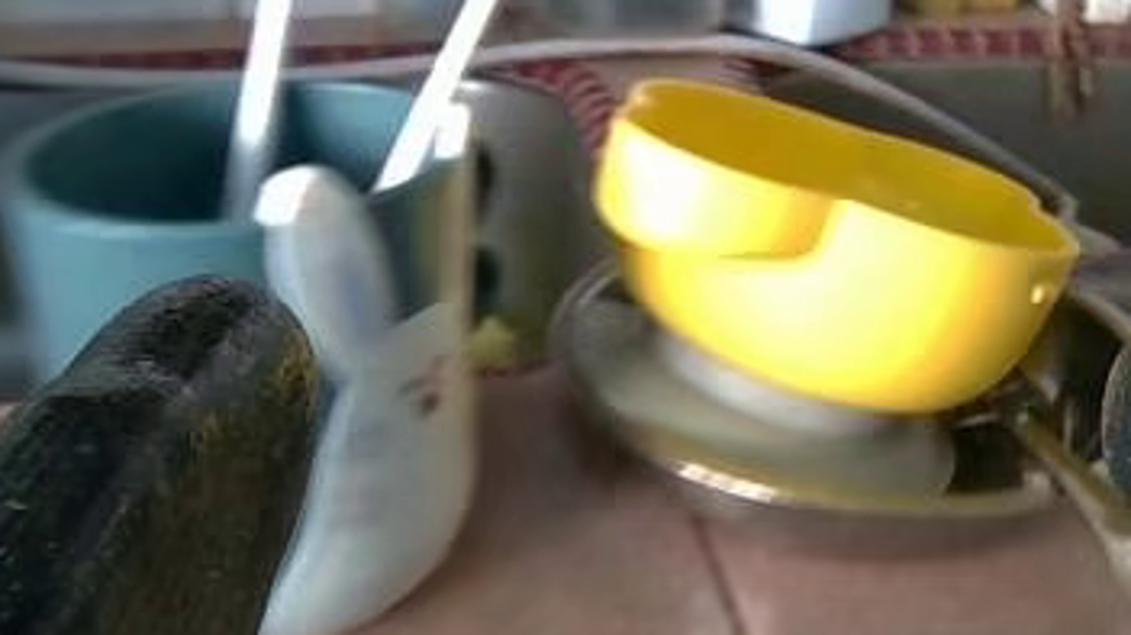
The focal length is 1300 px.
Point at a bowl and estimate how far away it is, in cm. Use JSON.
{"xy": [855, 265], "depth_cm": 25.0}
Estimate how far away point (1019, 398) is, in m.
0.308
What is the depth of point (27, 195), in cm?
21.0
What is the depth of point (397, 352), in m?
0.231
